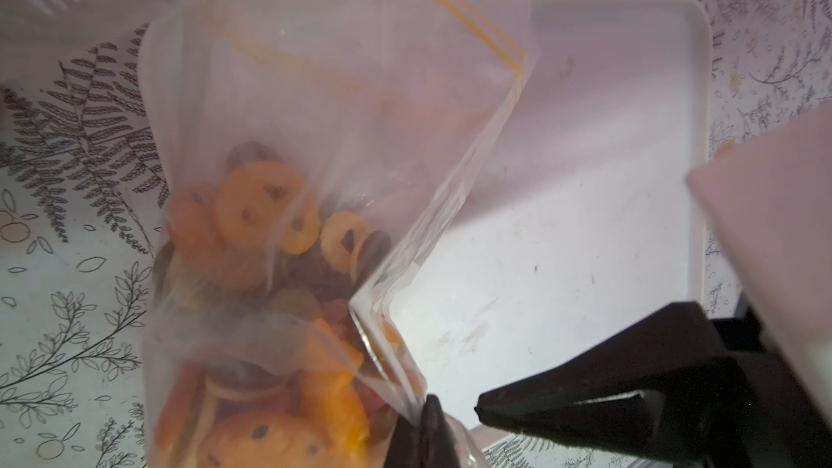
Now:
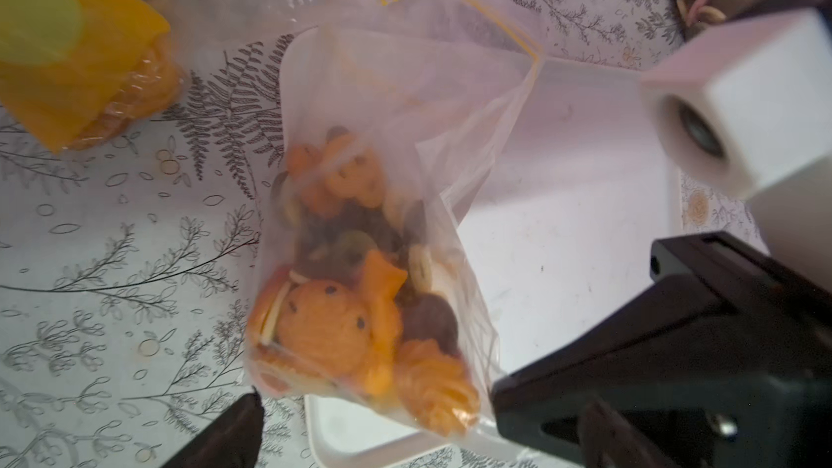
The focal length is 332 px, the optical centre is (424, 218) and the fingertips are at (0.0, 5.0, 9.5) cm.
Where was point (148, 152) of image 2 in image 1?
out of view
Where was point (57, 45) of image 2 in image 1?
out of view
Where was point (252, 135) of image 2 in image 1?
[126, 169]
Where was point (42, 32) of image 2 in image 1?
out of view
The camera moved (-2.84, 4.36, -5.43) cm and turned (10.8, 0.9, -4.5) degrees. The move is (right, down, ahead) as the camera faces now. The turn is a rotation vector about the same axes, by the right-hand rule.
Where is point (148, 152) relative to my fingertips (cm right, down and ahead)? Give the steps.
In image 1: out of view, so can't triangulate
Depth: about 18.0 cm
Right of the camera: about -15.0 cm
Down from the camera: about -3.4 cm
From the fingertips = (right, down, depth) - fingertips = (-15.0, -3.4, 18.0) - (0.0, 5.0, 9.5) = (-15.0, -8.4, 8.5) cm
Between the fingers? no
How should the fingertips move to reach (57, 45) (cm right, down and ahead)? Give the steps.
In image 1: out of view, so can't triangulate
Depth: about 13.7 cm
Right of the camera: about -15.2 cm
Down from the camera: about -6.8 cm
From the fingertips = (right, down, depth) - fingertips = (-15.2, -6.8, 13.7) - (0.0, 5.0, 9.5) = (-15.2, -11.8, 4.2) cm
Between the fingers? no
